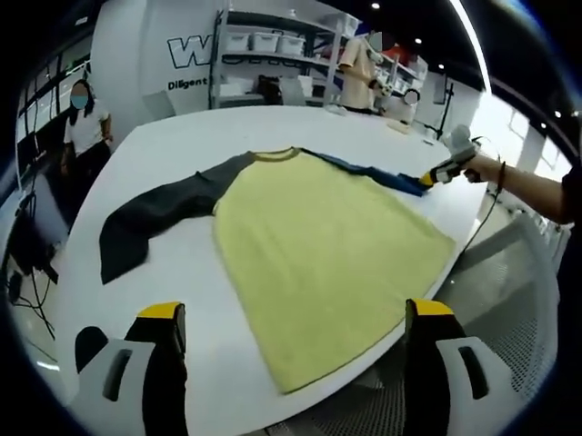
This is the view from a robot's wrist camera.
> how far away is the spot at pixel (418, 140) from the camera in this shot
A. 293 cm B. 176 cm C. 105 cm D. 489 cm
C
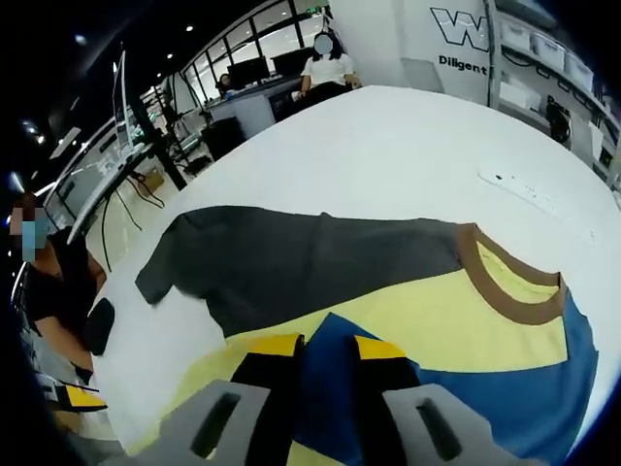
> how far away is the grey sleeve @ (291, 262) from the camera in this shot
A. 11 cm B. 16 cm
B
